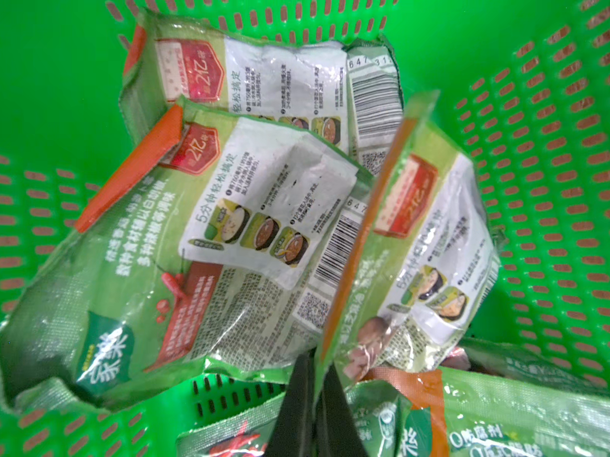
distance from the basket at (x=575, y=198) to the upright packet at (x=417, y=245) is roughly 8.8 cm
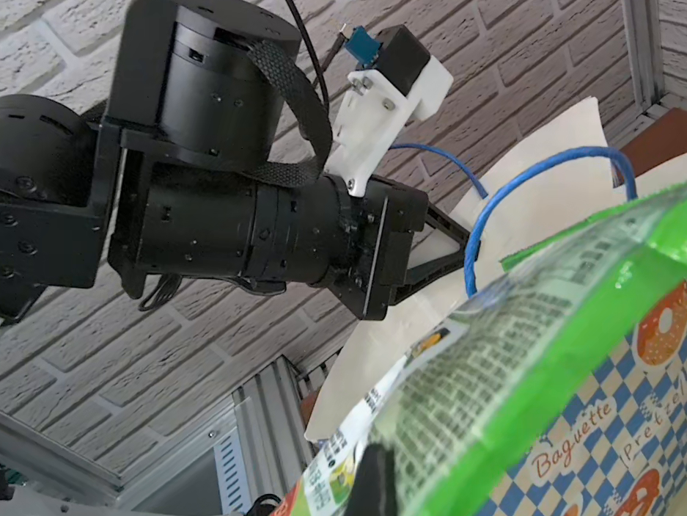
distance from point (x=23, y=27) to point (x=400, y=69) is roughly 39.9 cm
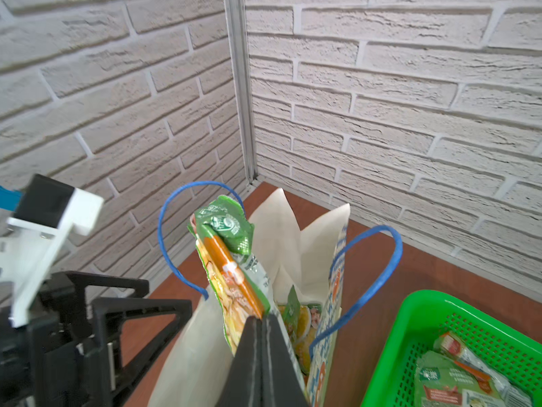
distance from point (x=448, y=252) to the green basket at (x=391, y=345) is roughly 33.6 cm
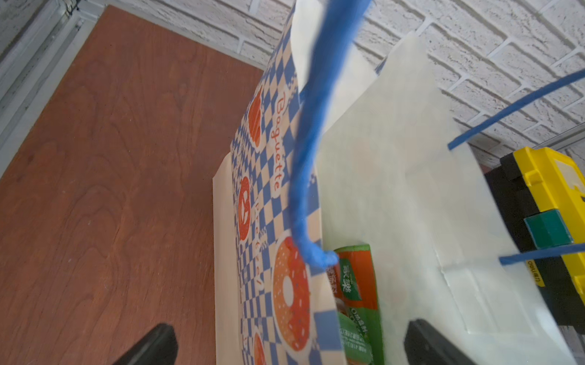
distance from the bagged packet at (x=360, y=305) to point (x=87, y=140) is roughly 38.5 cm
